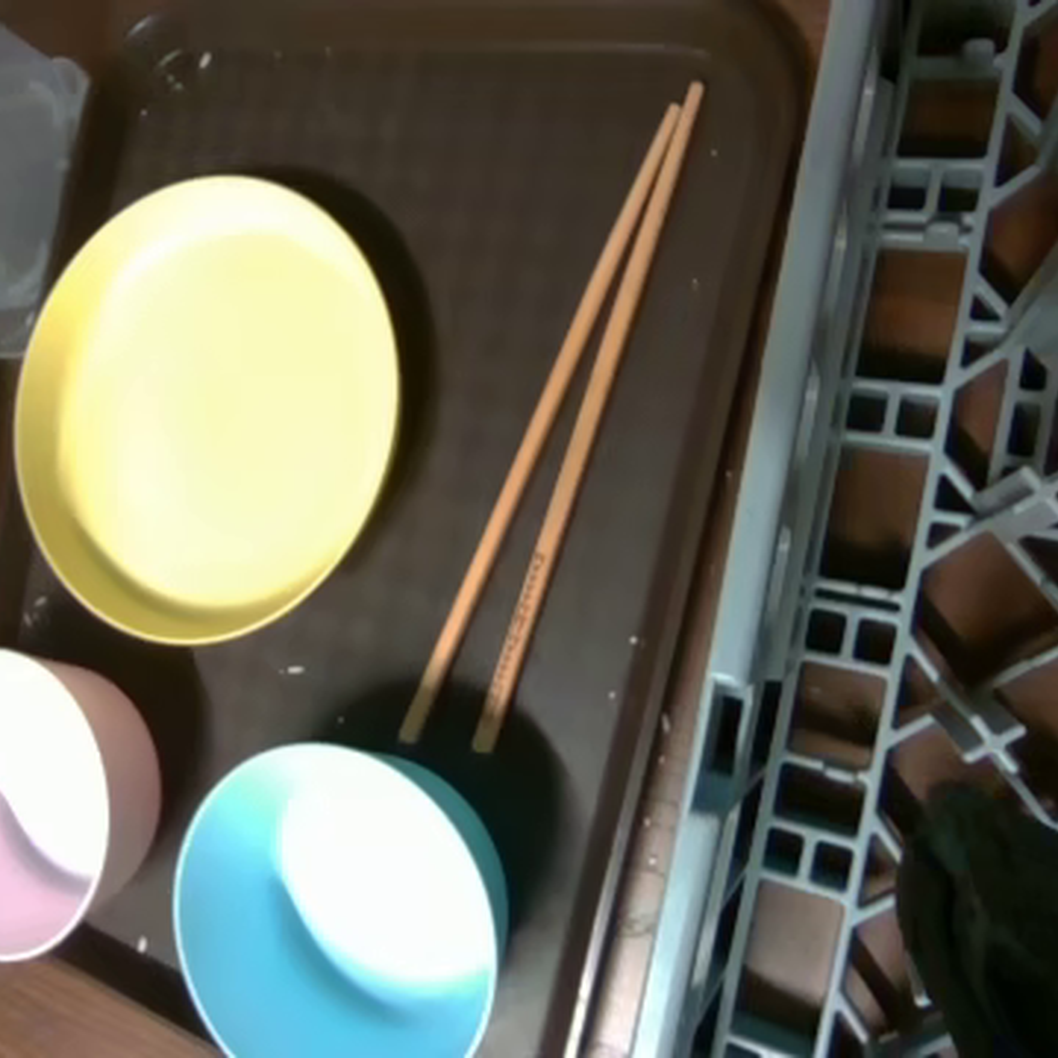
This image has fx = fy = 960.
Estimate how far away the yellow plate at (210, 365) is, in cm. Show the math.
True size: about 18.6 cm
Edges: (140, 632), (274, 185)
Size in the image = sqrt((274 - 140)^2 + (632 - 185)^2) = 467 px
Distance from the camera = focal length * true size / size in the image = 960 * 18.6 / 467 = 38.2 cm
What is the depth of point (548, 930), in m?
0.322
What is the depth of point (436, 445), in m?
0.352
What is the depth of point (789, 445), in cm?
21.2
